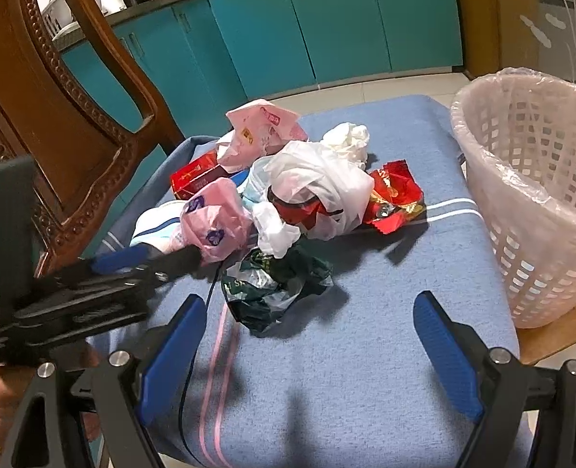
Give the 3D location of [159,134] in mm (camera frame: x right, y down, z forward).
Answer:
(-204, -152, 414)

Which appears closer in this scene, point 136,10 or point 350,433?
point 350,433

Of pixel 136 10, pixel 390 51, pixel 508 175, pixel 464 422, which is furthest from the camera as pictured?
pixel 390 51

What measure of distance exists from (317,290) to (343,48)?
1.493m

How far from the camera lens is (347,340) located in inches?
7.37

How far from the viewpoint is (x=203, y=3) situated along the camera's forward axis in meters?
1.120

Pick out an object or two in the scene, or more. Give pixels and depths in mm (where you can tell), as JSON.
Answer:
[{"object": "white basket", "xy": [571, 203]}, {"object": "white bag", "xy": [316, 189], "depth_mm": 183}]

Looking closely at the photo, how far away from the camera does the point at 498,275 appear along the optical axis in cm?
17.3

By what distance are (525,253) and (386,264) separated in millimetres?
131

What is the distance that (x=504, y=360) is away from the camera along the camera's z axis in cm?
6.3

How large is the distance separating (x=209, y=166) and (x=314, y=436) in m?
0.332

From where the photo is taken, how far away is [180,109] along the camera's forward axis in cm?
105.1

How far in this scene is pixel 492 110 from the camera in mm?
276

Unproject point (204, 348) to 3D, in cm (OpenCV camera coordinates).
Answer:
(-6.8, 9.3, 22.1)

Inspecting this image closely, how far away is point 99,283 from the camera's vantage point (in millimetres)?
133

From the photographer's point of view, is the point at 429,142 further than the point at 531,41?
No

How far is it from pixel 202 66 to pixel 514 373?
4.780 feet

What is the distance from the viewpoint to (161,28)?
2.869 feet
